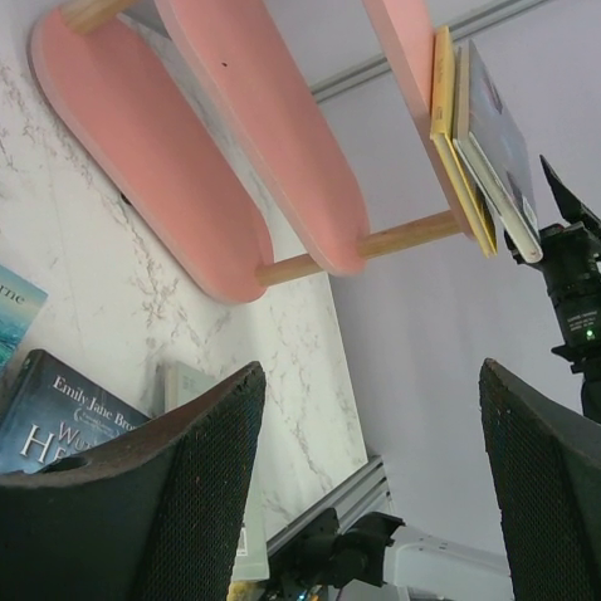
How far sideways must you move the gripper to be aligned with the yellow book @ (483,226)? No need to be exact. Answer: Right: 104 millimetres
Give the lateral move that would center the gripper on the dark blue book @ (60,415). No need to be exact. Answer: Left: 258 millimetres
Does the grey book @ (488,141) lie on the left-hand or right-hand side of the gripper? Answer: Right
